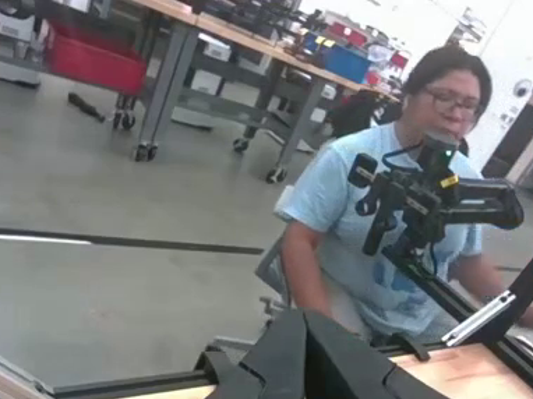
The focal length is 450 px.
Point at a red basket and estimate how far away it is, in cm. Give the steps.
Position in the image: (88, 59)
Edge pixels: (89, 82), (102, 39)
Span in pixels = sqrt((102 - 89)^2 + (82 - 39)^2) = 45 px
True span ≈ 25.4 cm
Distance from the camera = focal length * true span / span in pixels = 450 * 25.4 / 45 = 254.0 cm
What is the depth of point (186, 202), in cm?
254.6
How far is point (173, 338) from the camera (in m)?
1.611
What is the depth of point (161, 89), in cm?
257.7
